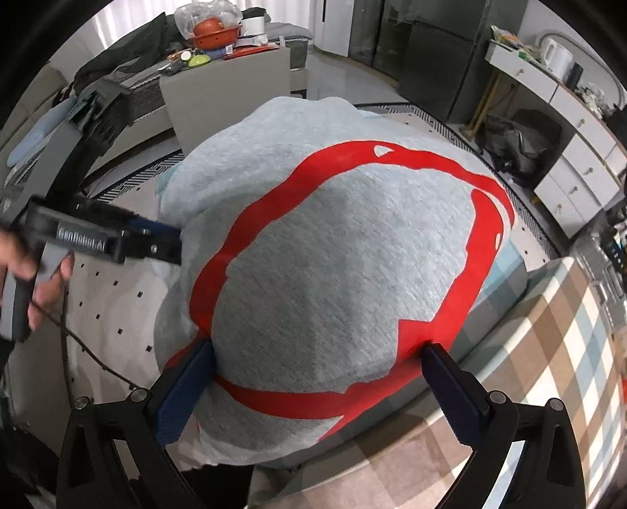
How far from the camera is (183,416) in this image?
2.75 inches

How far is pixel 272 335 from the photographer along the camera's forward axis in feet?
0.327

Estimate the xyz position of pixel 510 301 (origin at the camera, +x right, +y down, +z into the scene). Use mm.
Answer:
(340, 75, 319)

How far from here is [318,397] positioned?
3.65 inches

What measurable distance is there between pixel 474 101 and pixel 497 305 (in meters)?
1.536

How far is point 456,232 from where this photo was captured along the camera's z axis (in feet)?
0.378

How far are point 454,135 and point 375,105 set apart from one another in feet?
1.792

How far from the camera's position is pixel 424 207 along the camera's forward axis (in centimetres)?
11.4

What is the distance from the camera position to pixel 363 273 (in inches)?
4.03

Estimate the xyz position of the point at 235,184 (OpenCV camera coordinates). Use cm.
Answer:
(-4.6, -4.2, 13.7)

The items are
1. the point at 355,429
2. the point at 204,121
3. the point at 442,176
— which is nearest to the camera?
the point at 442,176

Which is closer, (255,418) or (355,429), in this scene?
(255,418)

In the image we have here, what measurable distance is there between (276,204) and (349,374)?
3.32 inches

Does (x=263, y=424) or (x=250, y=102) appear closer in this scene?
(x=263, y=424)

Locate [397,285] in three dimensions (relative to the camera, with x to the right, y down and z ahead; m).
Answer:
(0.036, 0.013, 0.101)

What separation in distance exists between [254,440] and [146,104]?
142.1cm

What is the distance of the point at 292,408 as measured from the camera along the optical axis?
3.65 inches

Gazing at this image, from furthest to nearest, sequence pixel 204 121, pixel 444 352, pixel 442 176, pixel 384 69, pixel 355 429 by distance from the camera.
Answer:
pixel 384 69 > pixel 204 121 > pixel 355 429 > pixel 442 176 > pixel 444 352

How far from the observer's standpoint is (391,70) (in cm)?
153.8

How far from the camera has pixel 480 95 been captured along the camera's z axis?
1.058 m

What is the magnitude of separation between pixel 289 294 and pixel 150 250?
133 mm

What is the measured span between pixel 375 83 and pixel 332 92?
1.470ft

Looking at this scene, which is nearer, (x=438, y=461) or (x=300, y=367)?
(x=300, y=367)
